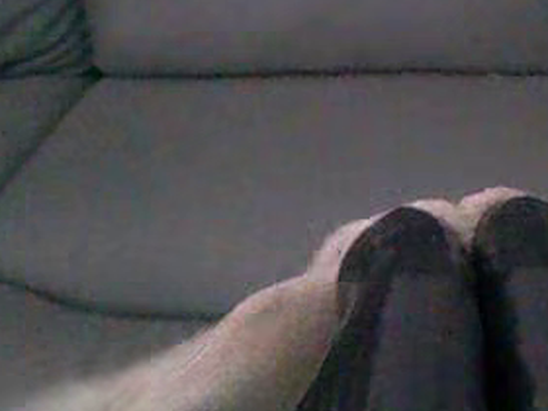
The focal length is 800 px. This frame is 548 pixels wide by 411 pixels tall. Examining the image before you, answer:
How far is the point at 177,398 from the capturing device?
9.5cm

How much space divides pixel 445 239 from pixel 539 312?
0.018m

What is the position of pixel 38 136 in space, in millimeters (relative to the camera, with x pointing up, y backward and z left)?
(66, -781, 216)

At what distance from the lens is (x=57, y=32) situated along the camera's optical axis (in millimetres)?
856

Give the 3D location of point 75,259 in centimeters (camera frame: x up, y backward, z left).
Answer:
(-3.9, -61.0, 14.2)

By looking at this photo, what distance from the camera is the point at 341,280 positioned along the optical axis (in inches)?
3.35

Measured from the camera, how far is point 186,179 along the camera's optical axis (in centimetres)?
66.5

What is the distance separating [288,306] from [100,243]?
53.6cm

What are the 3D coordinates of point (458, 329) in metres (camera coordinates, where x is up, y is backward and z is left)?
(-0.011, -0.066, -0.016)

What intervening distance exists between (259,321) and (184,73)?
0.742 metres

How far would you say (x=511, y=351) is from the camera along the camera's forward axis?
6.6cm

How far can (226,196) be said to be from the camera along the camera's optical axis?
636 millimetres

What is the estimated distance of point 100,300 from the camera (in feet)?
1.886

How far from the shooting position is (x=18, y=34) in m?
0.854

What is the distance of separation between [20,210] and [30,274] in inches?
3.28

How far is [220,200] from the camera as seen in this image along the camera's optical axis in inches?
24.89
